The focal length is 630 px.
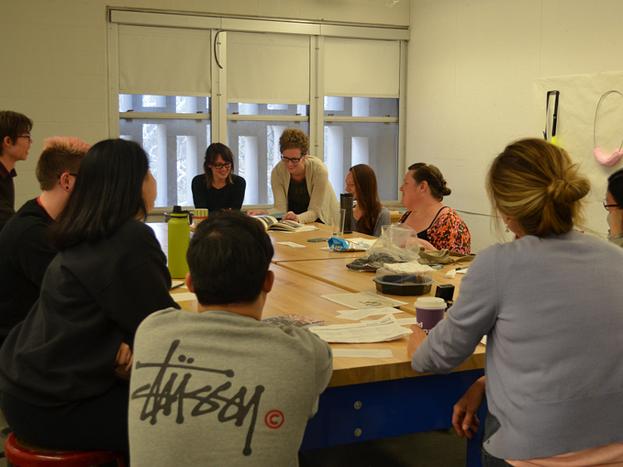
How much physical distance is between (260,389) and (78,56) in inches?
217

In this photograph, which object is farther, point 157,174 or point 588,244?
point 157,174

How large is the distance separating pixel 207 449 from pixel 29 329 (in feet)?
2.34

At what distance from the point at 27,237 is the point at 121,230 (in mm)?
452

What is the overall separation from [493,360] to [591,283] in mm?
256

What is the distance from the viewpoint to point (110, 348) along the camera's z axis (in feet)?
4.93

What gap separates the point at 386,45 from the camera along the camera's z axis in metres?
6.91

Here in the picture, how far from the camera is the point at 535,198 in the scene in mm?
1228

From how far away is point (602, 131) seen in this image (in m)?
4.45

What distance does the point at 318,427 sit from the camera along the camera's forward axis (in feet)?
4.80

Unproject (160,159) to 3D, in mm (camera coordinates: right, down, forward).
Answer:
(-1506, -740, 6271)

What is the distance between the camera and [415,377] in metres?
1.55

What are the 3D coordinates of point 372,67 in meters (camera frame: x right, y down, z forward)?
(0.67, -1.83, 6.88)

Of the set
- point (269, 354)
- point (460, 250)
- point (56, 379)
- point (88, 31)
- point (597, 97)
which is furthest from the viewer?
point (88, 31)

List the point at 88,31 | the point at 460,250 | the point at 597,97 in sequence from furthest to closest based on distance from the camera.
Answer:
the point at 88,31 → the point at 597,97 → the point at 460,250

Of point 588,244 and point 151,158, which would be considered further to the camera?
point 151,158

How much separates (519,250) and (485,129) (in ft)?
16.0

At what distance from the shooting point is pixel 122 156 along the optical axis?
5.13 feet

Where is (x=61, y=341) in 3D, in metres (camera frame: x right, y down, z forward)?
(-0.57, 0.25, 1.44)

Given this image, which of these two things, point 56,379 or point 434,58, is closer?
point 56,379

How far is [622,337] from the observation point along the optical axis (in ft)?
3.84

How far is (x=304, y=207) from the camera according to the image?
194 inches

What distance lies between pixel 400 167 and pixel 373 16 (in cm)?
166
